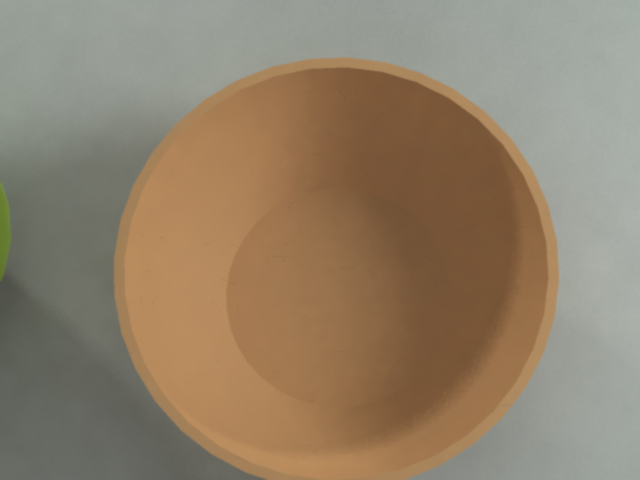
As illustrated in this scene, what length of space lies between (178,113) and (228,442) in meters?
0.11

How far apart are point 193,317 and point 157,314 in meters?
0.01

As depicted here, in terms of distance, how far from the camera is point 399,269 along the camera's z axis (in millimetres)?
659

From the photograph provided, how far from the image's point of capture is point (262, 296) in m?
0.66

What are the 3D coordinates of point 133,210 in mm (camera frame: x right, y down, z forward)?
(-53, -8, 630)

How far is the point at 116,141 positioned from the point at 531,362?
0.486ft

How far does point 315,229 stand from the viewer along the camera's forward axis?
66.2cm

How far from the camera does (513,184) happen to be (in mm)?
636

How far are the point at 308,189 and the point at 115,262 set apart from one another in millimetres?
70

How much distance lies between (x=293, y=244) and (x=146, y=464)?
0.255ft

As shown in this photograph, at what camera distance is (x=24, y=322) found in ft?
2.17

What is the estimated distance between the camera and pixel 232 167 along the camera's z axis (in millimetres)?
655

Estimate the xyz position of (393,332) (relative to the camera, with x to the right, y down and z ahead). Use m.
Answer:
(0.022, 0.027, 0.654)

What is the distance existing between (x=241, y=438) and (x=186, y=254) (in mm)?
59

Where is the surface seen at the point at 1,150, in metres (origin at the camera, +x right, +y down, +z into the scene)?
(-0.096, -0.027, 0.676)

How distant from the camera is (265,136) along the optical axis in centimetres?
65.5

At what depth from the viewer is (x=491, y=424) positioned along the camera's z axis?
2.007 feet

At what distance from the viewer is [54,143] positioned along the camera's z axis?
67.6cm
